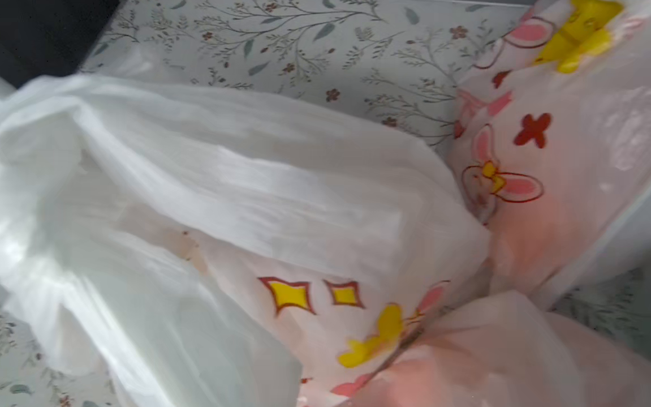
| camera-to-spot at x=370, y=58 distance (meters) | 0.463 |
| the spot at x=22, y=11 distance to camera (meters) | 0.522 |
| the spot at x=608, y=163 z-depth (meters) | 0.238 |
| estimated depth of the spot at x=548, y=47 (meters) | 0.295 |
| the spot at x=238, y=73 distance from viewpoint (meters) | 0.489 |
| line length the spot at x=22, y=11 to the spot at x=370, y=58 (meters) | 0.500 |
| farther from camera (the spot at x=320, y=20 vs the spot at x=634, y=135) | spot at x=320, y=20 |
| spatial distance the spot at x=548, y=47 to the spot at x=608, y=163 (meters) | 0.097 |
